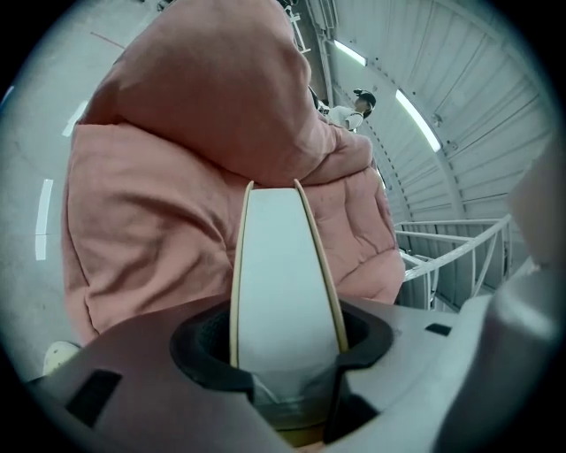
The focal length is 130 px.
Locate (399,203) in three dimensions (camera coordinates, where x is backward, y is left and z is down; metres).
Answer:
(-3.414, -3.685, -0.710)

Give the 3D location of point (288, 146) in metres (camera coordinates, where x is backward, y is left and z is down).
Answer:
(-0.178, -0.009, -0.117)

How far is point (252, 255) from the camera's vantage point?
3.58 inches

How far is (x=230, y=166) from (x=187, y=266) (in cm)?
12.7

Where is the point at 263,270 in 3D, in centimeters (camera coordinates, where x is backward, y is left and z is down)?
(-8.4, 1.2, 2.9)

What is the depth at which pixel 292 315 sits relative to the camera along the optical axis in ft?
0.215

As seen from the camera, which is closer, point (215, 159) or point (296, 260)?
point (296, 260)

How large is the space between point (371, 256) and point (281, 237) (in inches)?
21.75

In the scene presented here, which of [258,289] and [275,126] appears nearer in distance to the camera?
[258,289]

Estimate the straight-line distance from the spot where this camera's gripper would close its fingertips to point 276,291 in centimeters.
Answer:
4.0

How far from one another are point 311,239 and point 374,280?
1.566 feet

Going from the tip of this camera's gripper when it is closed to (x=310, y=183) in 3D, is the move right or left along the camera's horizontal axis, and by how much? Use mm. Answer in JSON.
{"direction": "right", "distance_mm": 83}

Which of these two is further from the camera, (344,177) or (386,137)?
(386,137)

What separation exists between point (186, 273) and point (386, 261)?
25.43 inches

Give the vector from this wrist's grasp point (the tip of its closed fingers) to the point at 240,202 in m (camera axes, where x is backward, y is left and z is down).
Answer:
(-0.089, 0.072, -0.091)

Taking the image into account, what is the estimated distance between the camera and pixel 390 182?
11.507 ft

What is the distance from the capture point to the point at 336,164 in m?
0.392

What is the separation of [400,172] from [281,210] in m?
4.577

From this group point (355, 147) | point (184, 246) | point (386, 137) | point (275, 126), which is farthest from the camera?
point (386, 137)

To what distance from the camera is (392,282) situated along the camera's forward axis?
39.9cm

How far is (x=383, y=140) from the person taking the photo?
297.9cm

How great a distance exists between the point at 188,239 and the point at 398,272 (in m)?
0.675

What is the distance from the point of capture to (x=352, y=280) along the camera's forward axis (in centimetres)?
42.4

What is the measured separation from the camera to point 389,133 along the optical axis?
2.553 m

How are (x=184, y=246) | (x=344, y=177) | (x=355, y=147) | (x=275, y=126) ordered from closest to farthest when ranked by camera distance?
1. (x=184, y=246)
2. (x=275, y=126)
3. (x=355, y=147)
4. (x=344, y=177)

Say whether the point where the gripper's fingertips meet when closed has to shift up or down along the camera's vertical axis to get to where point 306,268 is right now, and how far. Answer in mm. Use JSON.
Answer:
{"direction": "up", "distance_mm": 26}

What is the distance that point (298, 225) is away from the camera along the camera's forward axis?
0.105m
